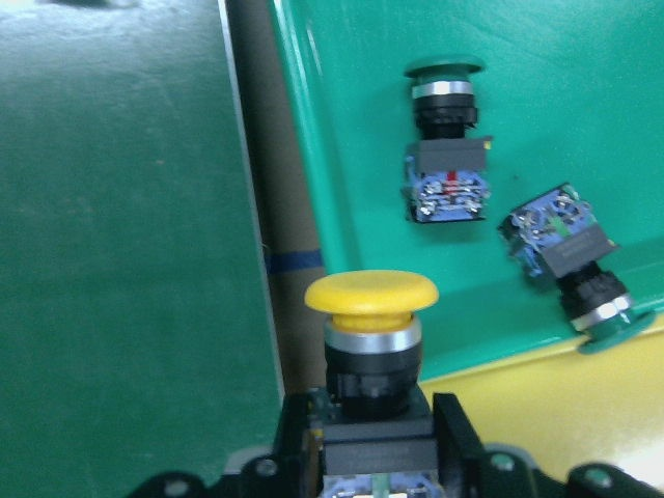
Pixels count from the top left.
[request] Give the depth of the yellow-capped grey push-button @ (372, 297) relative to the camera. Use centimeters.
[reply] It's about 14.0 cm away.
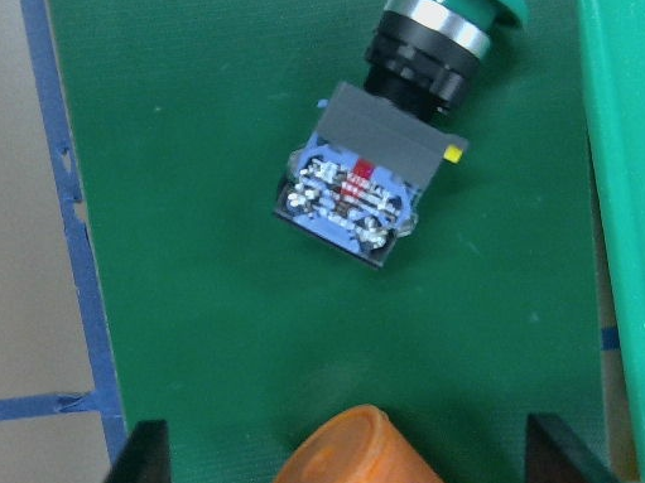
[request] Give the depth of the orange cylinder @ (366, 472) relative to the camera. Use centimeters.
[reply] It's about 15.4 cm away.
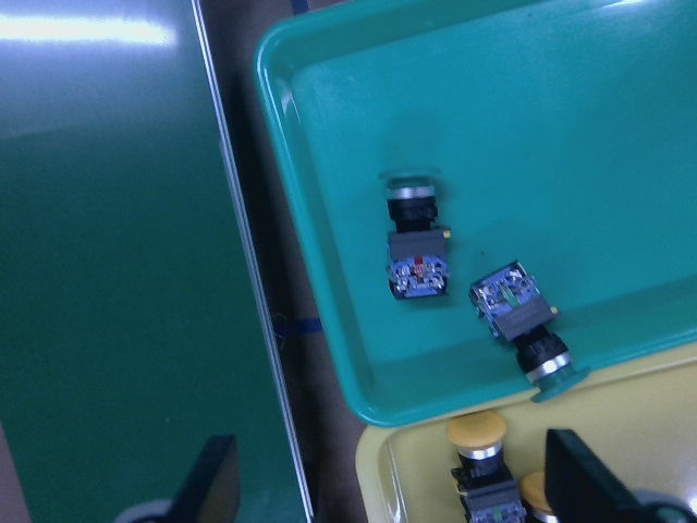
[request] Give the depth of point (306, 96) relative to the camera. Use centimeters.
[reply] It's about 32.0 cm away.
